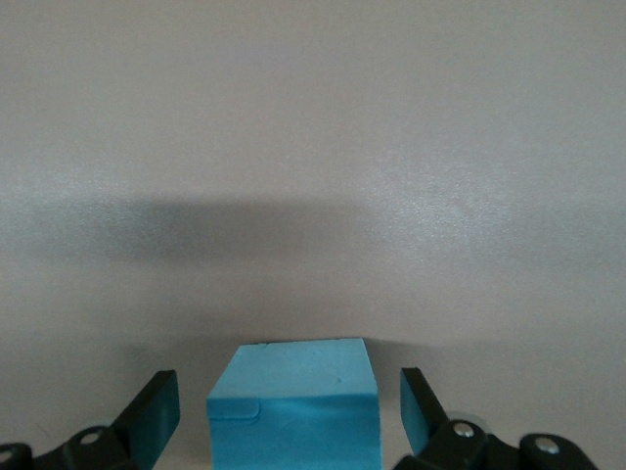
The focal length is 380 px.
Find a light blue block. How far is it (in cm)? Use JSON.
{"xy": [291, 405], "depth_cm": 12.8}
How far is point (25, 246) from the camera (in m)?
0.193
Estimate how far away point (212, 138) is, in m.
0.186
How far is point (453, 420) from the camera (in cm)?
11.0
